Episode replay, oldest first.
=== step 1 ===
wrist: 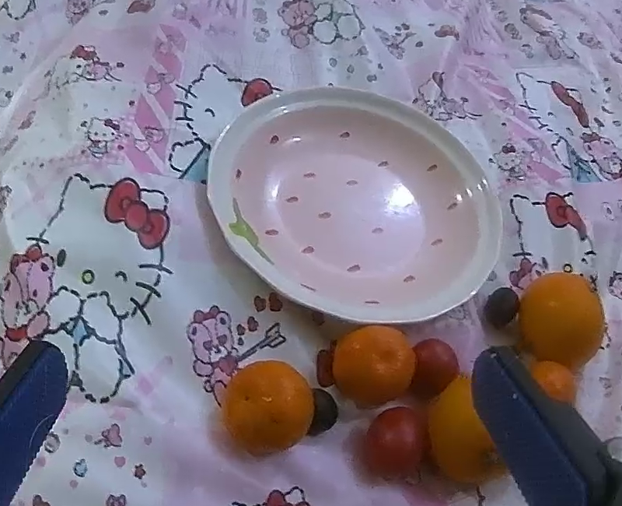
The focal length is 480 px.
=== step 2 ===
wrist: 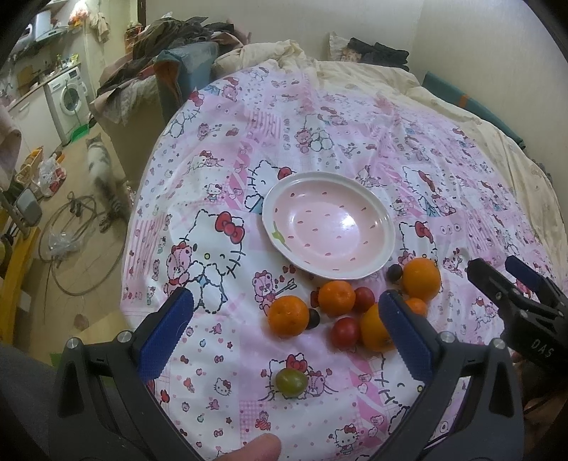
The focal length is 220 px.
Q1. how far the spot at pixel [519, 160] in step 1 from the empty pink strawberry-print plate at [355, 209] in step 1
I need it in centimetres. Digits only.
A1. 15.6

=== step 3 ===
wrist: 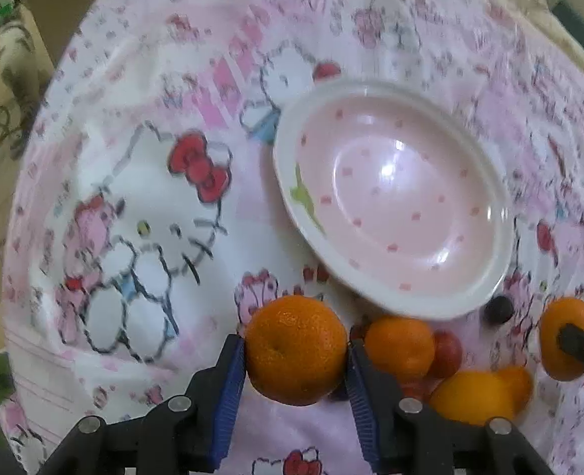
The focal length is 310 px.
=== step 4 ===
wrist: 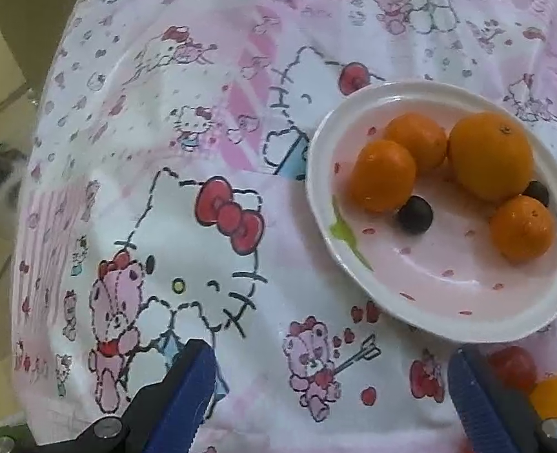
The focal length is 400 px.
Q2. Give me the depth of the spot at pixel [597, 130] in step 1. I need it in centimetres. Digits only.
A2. 42.2

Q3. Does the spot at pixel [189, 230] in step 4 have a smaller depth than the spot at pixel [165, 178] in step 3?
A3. No.

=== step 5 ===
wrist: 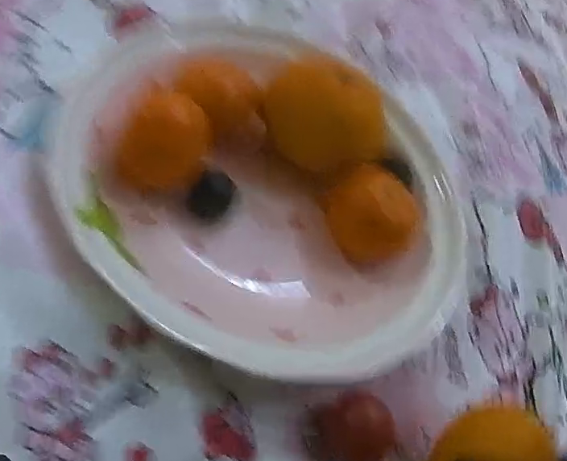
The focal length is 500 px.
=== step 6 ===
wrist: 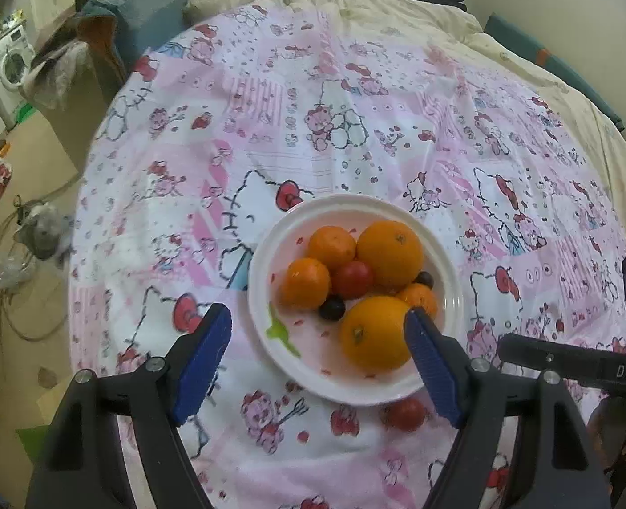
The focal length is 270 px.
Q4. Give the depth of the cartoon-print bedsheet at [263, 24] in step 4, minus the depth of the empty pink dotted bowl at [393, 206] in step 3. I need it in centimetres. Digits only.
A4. 7.7

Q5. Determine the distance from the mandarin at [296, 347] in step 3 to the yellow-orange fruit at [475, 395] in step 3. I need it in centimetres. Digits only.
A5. 12.0

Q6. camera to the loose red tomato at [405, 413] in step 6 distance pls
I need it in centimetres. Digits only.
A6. 18.8

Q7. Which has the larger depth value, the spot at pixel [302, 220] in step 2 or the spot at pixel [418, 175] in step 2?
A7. spot at pixel [418, 175] in step 2

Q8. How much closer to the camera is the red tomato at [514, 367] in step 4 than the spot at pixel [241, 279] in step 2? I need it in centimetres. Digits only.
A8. 6.2

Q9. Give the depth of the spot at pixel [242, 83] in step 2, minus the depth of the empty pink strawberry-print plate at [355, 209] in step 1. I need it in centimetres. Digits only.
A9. 16.3

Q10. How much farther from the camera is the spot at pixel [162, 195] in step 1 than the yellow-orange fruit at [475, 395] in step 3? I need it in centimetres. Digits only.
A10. 14.0

